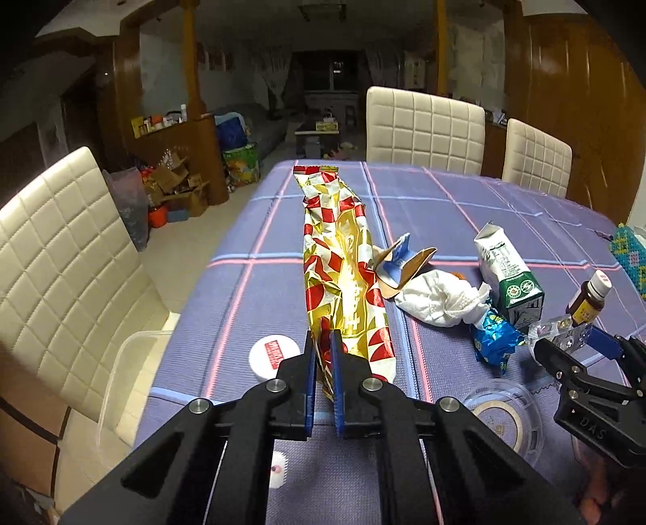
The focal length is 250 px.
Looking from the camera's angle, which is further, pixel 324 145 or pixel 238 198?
pixel 324 145

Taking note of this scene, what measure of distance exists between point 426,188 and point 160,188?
87.78 inches

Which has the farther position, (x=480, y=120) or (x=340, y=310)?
(x=480, y=120)

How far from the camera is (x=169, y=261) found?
1567mm

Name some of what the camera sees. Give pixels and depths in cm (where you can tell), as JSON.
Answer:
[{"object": "white cap", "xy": [275, 355]}, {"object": "purple tablecloth", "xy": [444, 194], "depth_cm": 41.6}, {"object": "long red-and-gold foil wrapper", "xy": [343, 250], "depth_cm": 17.3}]

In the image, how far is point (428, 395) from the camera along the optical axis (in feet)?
0.505

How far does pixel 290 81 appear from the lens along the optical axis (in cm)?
442.1

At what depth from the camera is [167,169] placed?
66.40 inches

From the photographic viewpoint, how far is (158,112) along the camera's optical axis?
5.561 feet

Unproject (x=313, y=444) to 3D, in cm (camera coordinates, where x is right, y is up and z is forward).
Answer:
(-0.6, -11.0, 13.3)

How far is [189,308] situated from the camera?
0.737 feet

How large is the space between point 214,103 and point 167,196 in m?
2.394

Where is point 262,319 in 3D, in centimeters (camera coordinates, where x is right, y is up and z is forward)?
(-5.4, -4.0, 21.3)

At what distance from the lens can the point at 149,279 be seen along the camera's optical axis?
0.512 metres

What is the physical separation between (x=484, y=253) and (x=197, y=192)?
88.45 inches

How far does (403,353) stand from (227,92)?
16.129ft

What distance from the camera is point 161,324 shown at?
0.570m

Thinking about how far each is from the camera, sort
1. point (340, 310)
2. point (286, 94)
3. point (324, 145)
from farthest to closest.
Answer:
1. point (286, 94)
2. point (324, 145)
3. point (340, 310)
